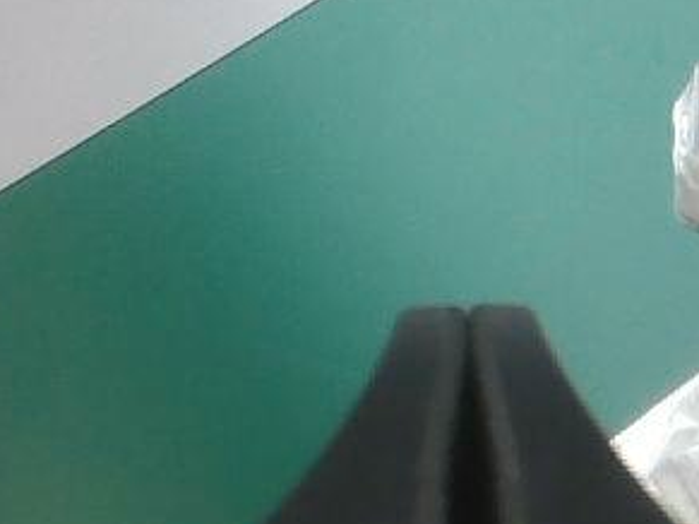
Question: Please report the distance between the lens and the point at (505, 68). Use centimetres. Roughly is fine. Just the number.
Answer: 64

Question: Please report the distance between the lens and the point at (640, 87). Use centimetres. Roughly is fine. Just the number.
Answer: 60

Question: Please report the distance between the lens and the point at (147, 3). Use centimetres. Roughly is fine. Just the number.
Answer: 190

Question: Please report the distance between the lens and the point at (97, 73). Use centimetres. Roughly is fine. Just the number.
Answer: 186

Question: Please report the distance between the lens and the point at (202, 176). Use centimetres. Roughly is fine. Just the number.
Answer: 68

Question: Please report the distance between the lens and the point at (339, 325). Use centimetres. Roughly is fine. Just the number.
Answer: 60

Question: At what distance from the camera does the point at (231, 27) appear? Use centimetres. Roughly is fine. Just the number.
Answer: 181

